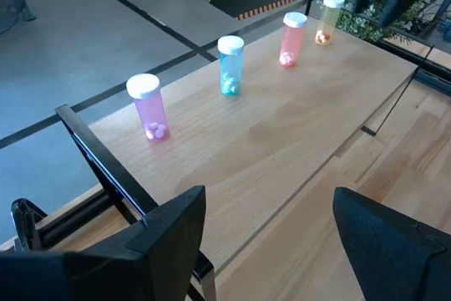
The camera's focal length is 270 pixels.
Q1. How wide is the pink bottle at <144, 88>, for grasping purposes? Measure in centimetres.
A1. 2.2cm

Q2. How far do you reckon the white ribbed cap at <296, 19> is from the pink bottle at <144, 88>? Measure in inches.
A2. 8.0in

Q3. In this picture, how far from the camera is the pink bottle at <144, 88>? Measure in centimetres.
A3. 22.0cm

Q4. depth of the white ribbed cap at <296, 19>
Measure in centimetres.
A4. 32.0cm

